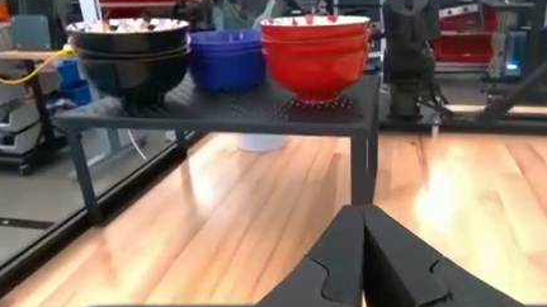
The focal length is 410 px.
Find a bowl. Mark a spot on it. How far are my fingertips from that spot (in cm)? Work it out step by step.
Where the fingertips would meet: pixel (363, 228), depth ~ 11.0 cm
Bowl: pixel (312, 27), depth ~ 39.0 cm
Forward = object depth - fingertip depth = 39.0 - 11.0 = 28.0 cm
Right of the fingertips ~ -2.2 cm
Down from the fingertips ~ -14.1 cm
Distance = sqrt(forward**2 + right**2 + down**2) = sqrt(28.0**2 + (-2.2)**2 + (-14.1)**2) = 31.4 cm
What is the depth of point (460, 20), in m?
0.55
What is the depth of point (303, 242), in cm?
43.9
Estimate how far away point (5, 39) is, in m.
2.42
